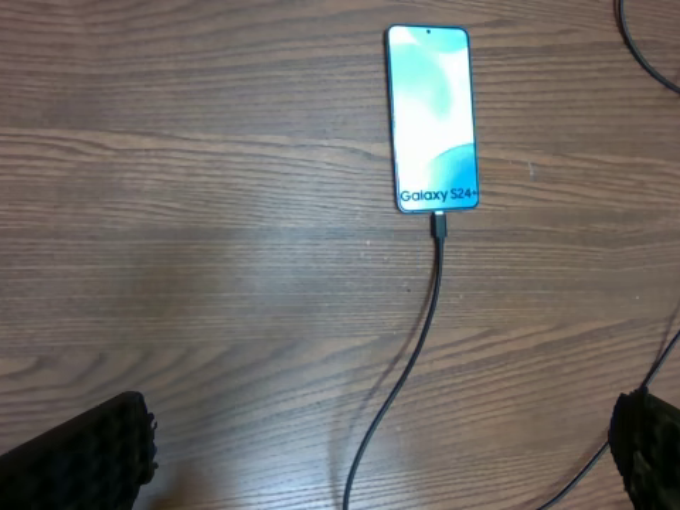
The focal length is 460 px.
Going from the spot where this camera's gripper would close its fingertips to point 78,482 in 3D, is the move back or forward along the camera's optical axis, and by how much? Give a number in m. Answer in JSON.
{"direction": "back", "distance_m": 0.020}

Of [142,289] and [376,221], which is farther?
[376,221]

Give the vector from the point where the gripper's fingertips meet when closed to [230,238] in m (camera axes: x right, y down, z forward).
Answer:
(-0.091, -0.047, 0.271)

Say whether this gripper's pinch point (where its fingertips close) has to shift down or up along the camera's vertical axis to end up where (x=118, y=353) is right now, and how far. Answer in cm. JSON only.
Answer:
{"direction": "down", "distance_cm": 3.9}

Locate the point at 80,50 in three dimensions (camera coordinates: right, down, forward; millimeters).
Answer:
(-187, -148, 343)

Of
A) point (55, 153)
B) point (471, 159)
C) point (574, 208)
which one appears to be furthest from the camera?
point (574, 208)

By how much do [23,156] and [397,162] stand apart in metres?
0.274

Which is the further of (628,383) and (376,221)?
(628,383)

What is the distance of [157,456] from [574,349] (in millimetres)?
377

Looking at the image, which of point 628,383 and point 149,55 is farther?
point 628,383

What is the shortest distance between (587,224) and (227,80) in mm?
350

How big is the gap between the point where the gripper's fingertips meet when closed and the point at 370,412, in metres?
0.313

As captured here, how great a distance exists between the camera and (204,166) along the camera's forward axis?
36.1 centimetres

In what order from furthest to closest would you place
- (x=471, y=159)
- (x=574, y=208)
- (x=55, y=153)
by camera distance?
1. (x=574, y=208)
2. (x=471, y=159)
3. (x=55, y=153)

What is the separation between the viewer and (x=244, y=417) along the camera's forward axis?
0.370m

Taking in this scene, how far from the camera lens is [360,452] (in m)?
0.384

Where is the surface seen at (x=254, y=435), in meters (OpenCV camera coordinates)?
(-0.068, 0.144, 0.372)

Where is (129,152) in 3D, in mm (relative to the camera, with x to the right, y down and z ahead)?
(-155, -76, 351)

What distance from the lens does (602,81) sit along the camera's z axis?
432mm

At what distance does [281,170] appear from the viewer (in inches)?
14.66

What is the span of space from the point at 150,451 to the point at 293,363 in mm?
285

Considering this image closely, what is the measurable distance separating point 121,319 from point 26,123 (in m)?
0.152

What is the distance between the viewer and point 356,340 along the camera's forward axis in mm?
387

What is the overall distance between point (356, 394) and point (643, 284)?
313 millimetres

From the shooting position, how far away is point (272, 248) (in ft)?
1.221

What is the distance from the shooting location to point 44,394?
343 mm

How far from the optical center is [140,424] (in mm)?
93
